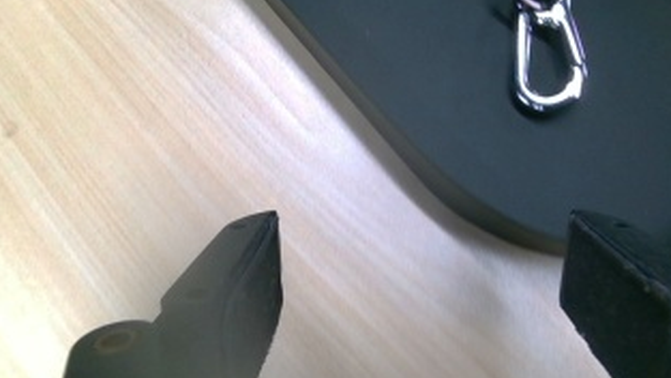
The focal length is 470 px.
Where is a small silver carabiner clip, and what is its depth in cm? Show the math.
Location: (541, 16)
Opposite edges: (517, 35), (575, 27)
Apparent size = √((575 - 517)² + (35 - 27)²) = 59 px
True size ≈ 2.0 cm
Depth = focal length × true size / apparent size = 470 × 2.0 / 59 = 15.9 cm
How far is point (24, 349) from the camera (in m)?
0.155
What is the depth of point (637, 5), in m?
0.164
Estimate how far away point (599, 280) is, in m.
0.086
